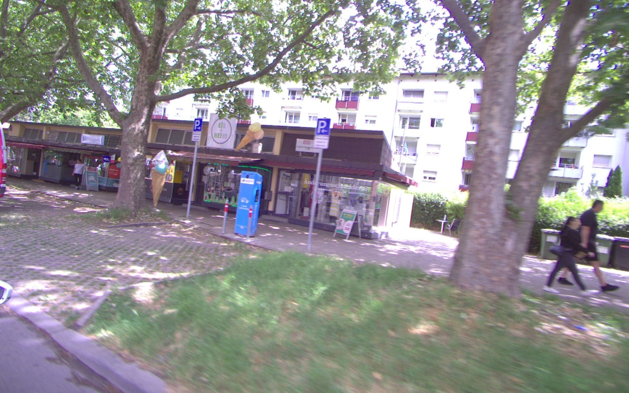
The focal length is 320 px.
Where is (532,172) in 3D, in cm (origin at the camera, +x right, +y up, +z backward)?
(304, 44, -453)

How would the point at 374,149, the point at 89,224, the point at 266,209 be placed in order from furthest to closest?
the point at 266,209 > the point at 374,149 > the point at 89,224

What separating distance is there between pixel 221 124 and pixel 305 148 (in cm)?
431

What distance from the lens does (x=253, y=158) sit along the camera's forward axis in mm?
13408

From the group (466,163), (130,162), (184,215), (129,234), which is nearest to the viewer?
(129,234)

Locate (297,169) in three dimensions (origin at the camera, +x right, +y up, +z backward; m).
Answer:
(-0.76, 1.40, -13.21)

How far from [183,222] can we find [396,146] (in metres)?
30.2

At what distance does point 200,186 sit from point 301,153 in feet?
20.7

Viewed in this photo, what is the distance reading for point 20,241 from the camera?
614cm

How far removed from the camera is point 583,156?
29592 mm

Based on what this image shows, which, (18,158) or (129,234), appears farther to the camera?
(18,158)

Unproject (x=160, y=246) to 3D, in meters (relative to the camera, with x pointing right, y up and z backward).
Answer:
(-3.48, -0.88, -7.25)

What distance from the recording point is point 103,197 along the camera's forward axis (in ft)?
55.1

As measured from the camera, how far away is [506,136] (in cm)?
437

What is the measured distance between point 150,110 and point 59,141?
18948mm

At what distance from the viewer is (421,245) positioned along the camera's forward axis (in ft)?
39.2

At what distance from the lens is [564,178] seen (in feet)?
98.6

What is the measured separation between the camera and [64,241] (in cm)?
662

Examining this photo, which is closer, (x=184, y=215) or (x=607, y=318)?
(x=607, y=318)

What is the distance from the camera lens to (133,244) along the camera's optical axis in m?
7.08

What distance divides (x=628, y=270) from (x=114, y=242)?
1557 cm

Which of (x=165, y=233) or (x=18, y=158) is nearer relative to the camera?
(x=165, y=233)

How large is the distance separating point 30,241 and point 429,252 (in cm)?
985
